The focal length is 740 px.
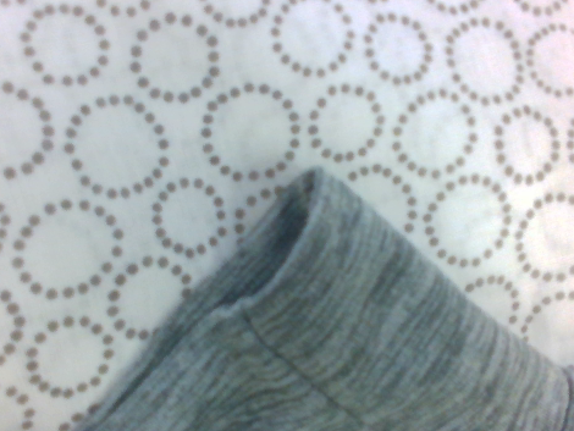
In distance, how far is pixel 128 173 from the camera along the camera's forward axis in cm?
13.4

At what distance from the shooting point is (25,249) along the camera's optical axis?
5.02 inches

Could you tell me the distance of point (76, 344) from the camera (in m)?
0.131

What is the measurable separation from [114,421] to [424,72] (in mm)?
92

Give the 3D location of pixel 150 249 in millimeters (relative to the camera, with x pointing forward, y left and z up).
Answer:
(136, 25, -6)

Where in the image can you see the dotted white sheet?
(101,148)

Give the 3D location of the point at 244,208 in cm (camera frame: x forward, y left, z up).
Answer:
(14.2, 0.8, 0.1)

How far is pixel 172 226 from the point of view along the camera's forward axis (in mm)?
137

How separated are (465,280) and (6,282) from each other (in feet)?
0.303

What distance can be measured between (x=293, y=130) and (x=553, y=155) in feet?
0.199

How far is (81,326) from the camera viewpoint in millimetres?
131

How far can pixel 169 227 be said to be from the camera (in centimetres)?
13.7

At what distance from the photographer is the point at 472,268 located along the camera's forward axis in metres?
0.159

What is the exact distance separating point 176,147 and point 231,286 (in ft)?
0.092

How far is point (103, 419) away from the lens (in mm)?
129
